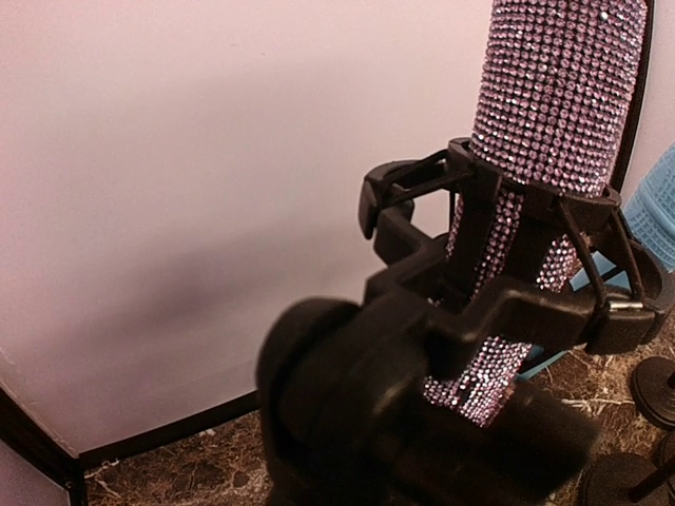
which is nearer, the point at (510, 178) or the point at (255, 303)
point at (510, 178)
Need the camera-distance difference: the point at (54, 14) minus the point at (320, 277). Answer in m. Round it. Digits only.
-0.21
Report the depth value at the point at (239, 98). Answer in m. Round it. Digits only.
0.24
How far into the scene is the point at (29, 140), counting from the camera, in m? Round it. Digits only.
0.17
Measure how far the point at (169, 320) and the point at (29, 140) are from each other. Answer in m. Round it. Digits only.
0.19
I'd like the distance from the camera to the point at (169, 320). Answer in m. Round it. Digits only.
0.29
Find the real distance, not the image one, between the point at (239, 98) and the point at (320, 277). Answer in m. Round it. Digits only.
0.19
